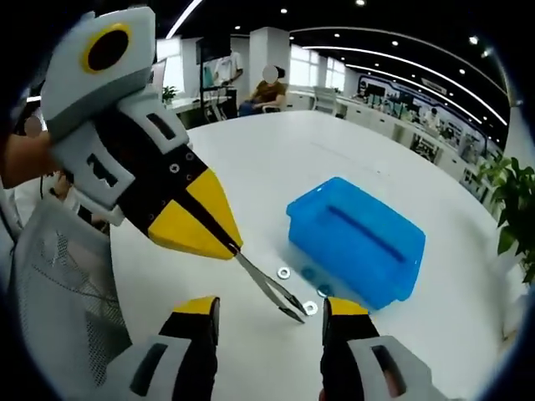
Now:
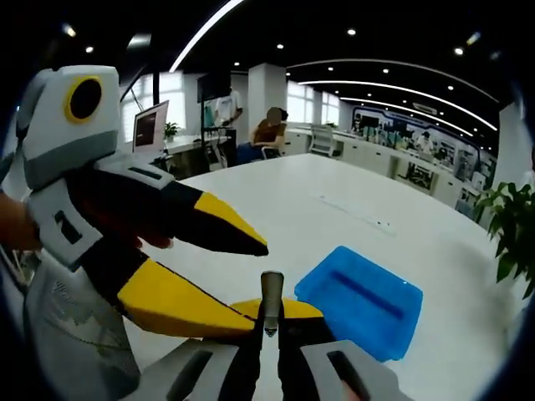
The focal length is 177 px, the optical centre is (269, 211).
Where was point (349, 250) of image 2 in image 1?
[346, 181]
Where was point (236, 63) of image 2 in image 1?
[237, 27]
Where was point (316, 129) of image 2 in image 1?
[319, 92]
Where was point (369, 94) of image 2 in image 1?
[376, 64]
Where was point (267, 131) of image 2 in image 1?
[269, 92]
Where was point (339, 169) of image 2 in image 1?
[342, 125]
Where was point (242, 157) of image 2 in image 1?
[243, 116]
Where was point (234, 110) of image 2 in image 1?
[234, 71]
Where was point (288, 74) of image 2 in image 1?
[292, 38]
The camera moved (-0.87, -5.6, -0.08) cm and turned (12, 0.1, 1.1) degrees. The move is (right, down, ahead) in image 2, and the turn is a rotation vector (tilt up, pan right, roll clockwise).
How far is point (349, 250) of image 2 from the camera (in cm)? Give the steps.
Match in image 1: (346, 181)
Lens distortion: too large to triangulate
Depth ≈ 25.2 cm
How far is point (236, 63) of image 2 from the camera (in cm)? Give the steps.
Match in image 1: (237, 27)
Lens distortion: too large to triangulate
Depth ≈ 295.3 cm
